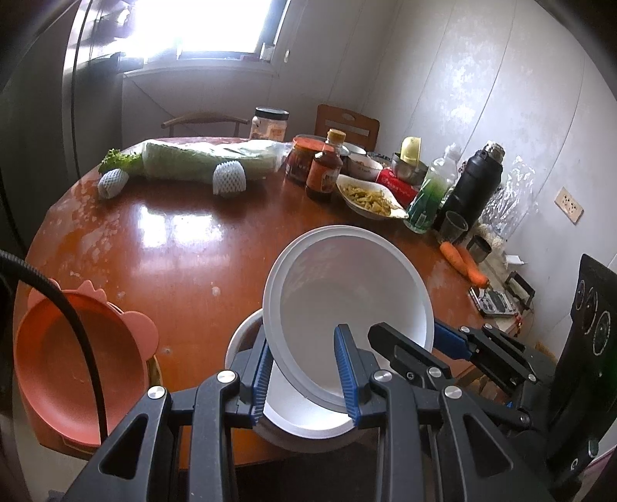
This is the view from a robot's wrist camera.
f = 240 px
**Question:** How much greater is the camera distance to the green bottle at (428, 197) than to the white bowl at (347, 286)? (in millimetres) Roughly is fine. Return JSON.
**Answer:** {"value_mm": 283}

**Question:** distance from camera to the round wooden table at (185, 247)? (in millimetres) Roughly is fine. Return JSON.
**Answer:** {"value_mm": 303}

**Question:** What's the length of the vector from the black flask at (474, 185) to the cup at (455, 228)? (in millimetres) Roughly is fine. Return JSON.
**Answer:** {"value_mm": 124}

**Question:** Checking: how far is the black flask at (474, 185) from my camera right now? (in millimetres) Roughly is fine. Return JSON.
**Answer:** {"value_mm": 435}

**Question:** distance from camera to the wrapped cabbage at (201, 162)? (in millimetres) Roughly is fine. Return JSON.
**Answer:** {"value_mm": 376}

